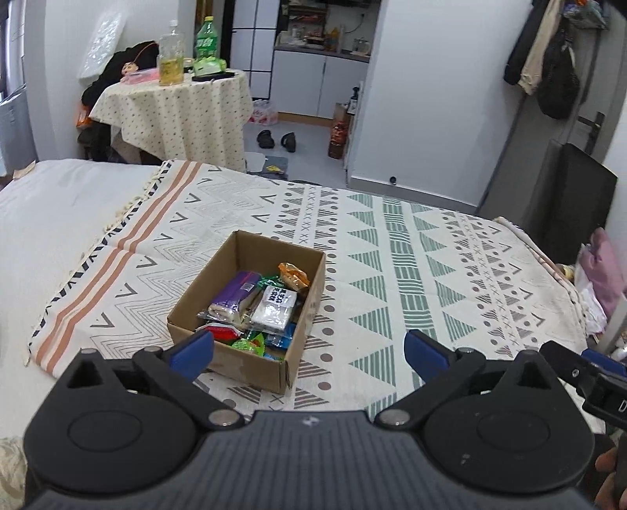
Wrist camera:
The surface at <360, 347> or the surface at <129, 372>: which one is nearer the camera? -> the surface at <129, 372>
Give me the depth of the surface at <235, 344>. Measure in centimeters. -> about 36.8 cm
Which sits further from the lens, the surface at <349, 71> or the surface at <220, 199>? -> the surface at <349, 71>
